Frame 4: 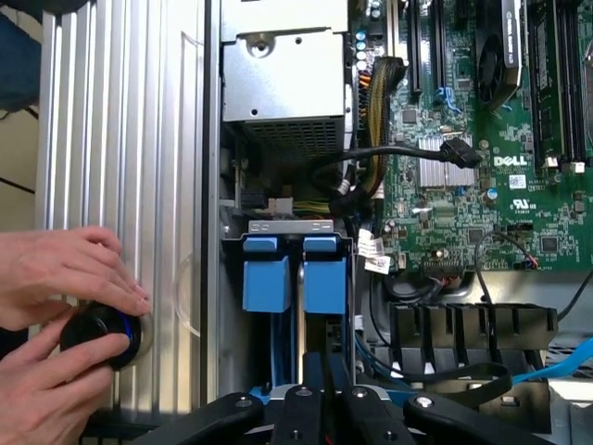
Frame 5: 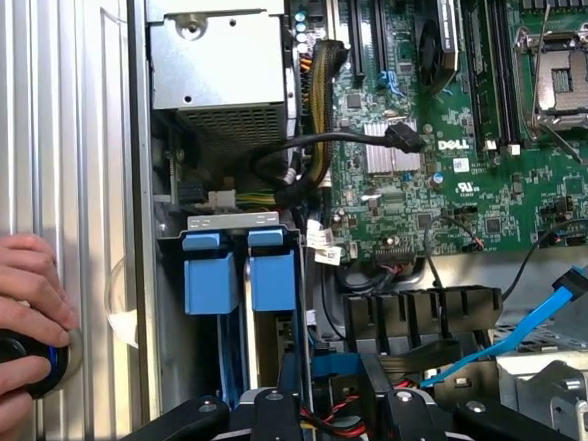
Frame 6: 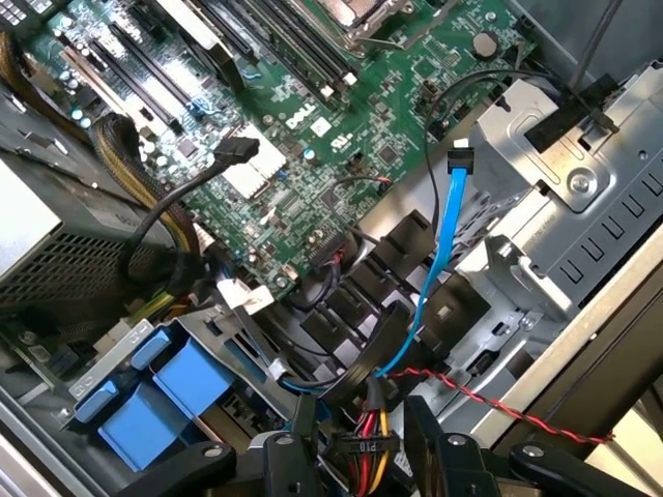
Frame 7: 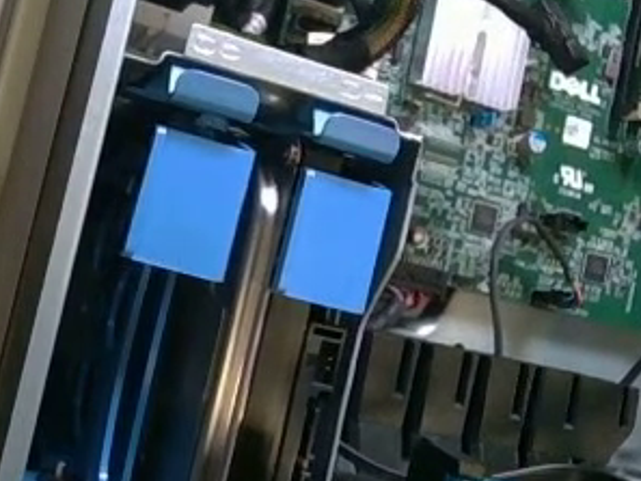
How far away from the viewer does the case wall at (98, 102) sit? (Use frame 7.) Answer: Around 141 millimetres.
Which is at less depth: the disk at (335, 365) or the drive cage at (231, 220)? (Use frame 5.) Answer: It looks like the drive cage is nearer.
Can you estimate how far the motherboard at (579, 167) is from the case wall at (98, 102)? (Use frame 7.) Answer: Just about 271 millimetres.
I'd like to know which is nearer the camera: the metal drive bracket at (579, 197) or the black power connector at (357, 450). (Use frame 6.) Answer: It's the black power connector.
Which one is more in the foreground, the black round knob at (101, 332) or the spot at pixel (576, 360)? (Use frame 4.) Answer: Should be the spot at pixel (576, 360).
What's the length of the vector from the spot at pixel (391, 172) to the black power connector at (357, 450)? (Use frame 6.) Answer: About 230 millimetres apart.
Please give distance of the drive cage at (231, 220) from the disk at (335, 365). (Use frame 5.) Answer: It's about 103 millimetres.
